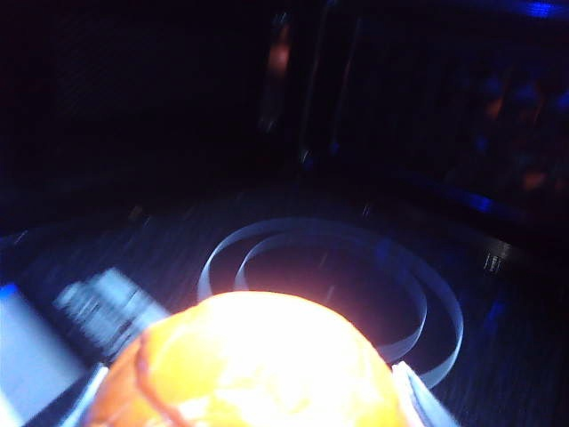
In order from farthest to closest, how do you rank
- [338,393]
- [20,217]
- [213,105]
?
[213,105] → [20,217] → [338,393]

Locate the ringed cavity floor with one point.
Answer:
[330,268]

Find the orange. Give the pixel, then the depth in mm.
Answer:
(258, 365), 72 mm

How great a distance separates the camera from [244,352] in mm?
74

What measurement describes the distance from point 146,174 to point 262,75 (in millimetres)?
153

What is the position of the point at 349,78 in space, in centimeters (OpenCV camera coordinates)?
(5.9, -13.1, 39.8)

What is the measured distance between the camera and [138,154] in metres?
0.309

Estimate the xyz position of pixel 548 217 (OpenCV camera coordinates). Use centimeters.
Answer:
(21.1, 0.4, 33.2)

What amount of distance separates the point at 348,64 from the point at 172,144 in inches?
7.42

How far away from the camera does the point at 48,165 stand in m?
0.258

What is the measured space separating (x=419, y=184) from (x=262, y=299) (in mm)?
327

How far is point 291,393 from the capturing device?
7.0 cm

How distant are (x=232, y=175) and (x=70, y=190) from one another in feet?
0.483

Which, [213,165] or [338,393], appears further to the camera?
[213,165]

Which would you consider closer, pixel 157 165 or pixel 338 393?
pixel 338 393

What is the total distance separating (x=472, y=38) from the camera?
32.9 cm

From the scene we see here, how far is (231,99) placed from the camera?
371 millimetres

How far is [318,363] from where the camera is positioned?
0.249 ft

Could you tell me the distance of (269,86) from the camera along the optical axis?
0.402 metres
